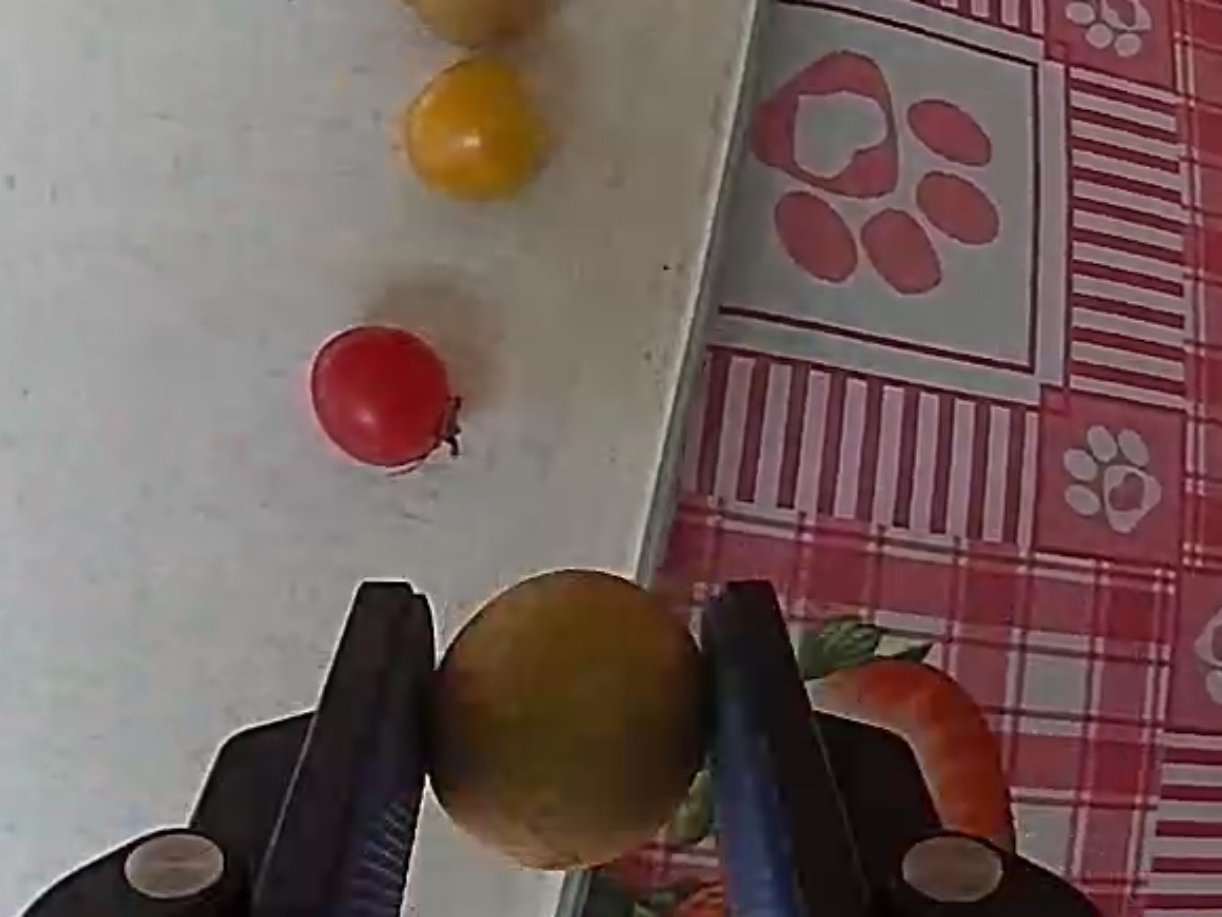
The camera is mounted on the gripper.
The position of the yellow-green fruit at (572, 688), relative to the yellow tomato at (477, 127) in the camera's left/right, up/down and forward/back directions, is 1in to the right, 2in down and 4in back.
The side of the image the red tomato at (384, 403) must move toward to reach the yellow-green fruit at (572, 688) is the right.
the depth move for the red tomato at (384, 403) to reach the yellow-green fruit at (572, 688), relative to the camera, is closer
